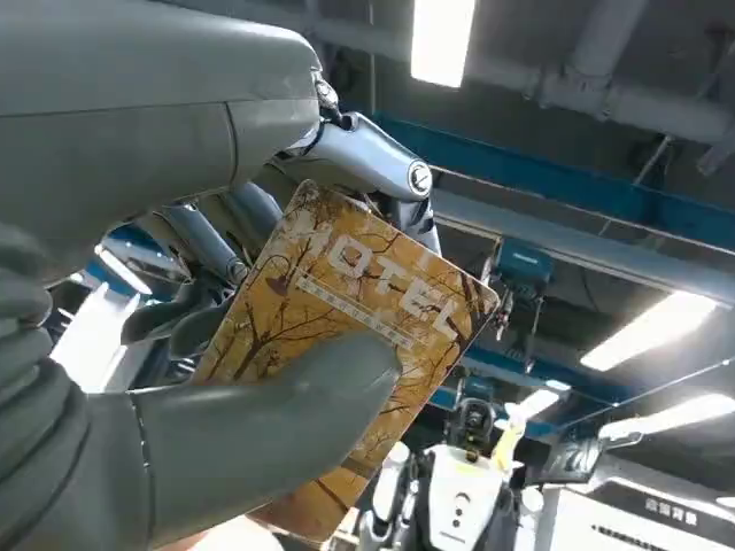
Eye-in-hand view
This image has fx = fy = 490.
distance to the spot at <674, 279> minus distance to the spot at <486, 447> (metres) = 0.30
estimated depth of the spot at <566, 496> (metres) = 4.08
farthest of the spot at <665, 478> and the spot at <481, 462> = spot at <665, 478>
the spot at <609, 495> depth from viewpoint (metres) = 4.09
estimated 3D distance, the spot at <674, 279> to the spot at <609, 495> (metres) = 2.92
sensor-to-spot at <494, 495> distance (metres) = 1.58
distance between the spot at <486, 447> and the spot at <481, 462> (metres) = 0.06
